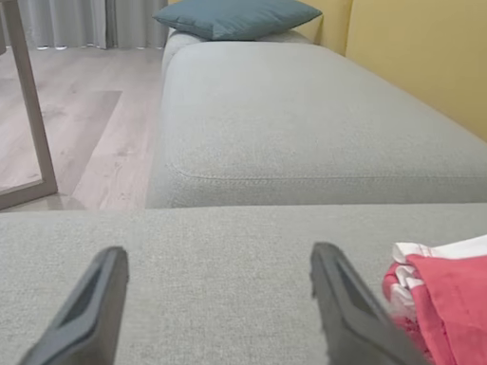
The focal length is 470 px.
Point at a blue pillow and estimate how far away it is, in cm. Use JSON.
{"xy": [240, 15], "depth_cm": 162.7}
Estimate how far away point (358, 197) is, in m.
0.644
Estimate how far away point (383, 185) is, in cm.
65.1
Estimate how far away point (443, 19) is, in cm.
98.5
